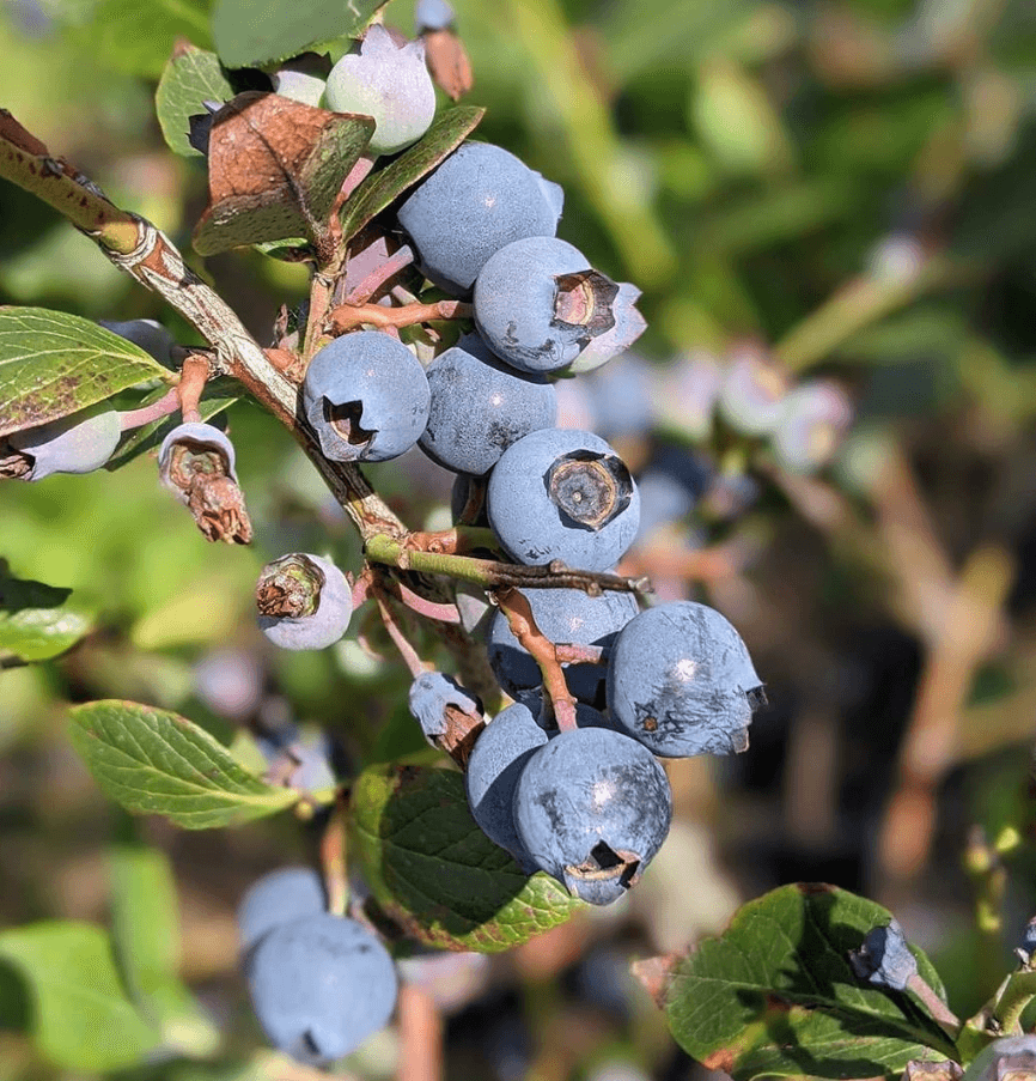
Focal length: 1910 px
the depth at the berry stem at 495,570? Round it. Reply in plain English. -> Roughly 0.17 m.
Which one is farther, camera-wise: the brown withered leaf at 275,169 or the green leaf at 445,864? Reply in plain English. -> the green leaf
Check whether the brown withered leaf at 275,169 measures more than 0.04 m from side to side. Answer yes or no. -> no
